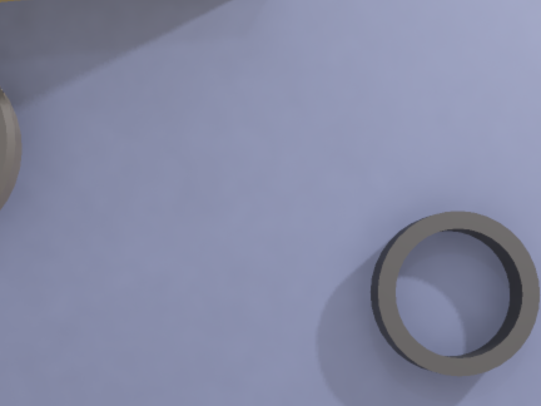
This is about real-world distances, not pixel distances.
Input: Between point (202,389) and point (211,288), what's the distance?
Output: 0.060 m
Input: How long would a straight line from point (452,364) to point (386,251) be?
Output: 0.076 m
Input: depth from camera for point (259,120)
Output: 0.651 m
